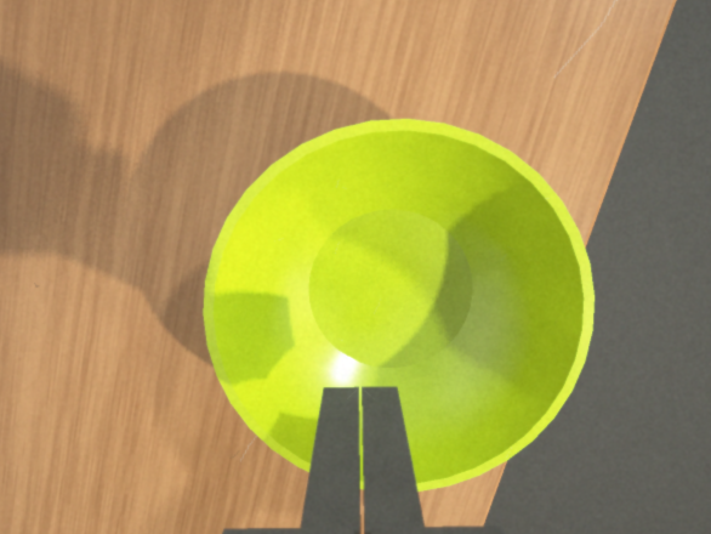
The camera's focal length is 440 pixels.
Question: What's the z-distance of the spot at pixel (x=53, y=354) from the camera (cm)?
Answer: 17.8 centimeters

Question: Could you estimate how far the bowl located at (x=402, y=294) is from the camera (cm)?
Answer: 16.6 centimeters

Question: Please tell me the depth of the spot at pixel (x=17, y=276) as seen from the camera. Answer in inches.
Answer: 6.8 inches

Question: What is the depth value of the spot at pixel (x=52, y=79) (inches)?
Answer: 6.1 inches

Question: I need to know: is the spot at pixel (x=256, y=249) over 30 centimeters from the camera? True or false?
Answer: false

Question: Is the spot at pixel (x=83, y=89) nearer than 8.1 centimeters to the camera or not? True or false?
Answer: false

